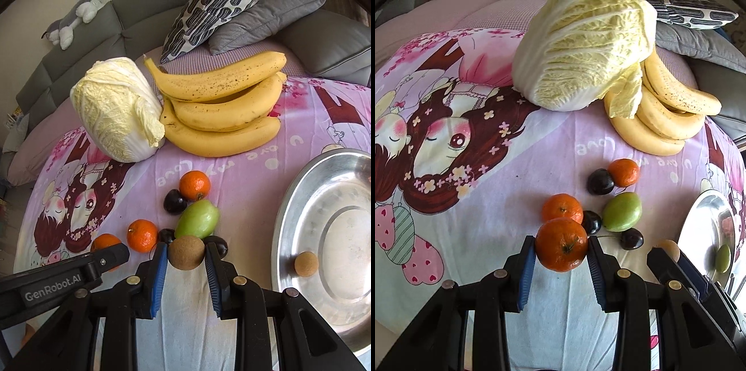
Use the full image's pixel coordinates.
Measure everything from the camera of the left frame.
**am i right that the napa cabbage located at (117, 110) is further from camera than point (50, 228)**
No

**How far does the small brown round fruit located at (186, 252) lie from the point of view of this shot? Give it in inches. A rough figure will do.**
Approx. 4 in

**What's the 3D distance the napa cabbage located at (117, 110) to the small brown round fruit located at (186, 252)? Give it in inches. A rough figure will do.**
Approx. 6 in

